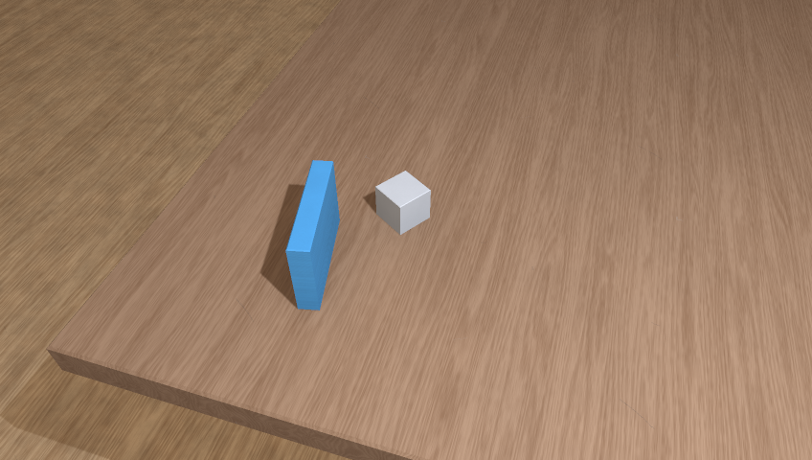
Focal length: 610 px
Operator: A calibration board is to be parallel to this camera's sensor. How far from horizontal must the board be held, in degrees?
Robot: 44
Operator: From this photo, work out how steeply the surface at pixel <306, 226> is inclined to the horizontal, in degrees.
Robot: 0
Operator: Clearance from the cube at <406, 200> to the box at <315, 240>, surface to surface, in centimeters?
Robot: 2.9
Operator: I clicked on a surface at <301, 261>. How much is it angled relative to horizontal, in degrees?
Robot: 90
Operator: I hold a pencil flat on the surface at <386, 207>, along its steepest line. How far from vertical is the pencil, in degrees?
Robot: 0
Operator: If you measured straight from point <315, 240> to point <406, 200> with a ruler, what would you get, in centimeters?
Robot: 8.9
